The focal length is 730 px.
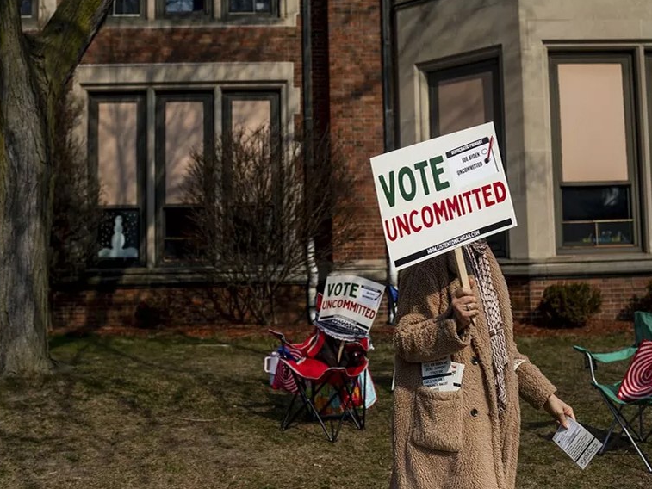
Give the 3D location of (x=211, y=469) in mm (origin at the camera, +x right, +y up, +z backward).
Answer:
(-807, -1587, -5120)

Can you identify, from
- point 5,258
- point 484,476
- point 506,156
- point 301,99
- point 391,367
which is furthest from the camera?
point 301,99

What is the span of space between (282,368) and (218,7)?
9.66 meters

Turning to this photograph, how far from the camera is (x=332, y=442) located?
569cm

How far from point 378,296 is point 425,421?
3639 mm

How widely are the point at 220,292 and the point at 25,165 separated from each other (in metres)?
6.11

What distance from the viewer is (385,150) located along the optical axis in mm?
13152

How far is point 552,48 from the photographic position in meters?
11.7

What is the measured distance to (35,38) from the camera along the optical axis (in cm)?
781

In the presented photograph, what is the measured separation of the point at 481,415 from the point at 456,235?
65cm

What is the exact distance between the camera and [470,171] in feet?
9.07

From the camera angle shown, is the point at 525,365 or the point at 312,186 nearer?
the point at 525,365

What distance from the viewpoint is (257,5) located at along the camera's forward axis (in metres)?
14.1

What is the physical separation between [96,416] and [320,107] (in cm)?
872

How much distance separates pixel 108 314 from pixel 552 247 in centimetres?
793

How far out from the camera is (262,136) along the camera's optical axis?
12098 millimetres

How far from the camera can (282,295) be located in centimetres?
1315

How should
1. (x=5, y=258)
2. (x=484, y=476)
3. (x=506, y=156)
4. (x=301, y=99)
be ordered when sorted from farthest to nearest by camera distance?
(x=301, y=99) > (x=506, y=156) > (x=5, y=258) > (x=484, y=476)

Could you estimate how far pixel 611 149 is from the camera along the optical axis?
11890 millimetres

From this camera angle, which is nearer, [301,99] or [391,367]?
[391,367]

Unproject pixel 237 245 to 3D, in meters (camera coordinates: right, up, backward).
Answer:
(-1.47, -0.02, -12.04)

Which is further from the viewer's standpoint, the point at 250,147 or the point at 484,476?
the point at 250,147

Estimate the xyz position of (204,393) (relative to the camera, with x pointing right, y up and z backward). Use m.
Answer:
(-1.21, -1.48, -7.25)
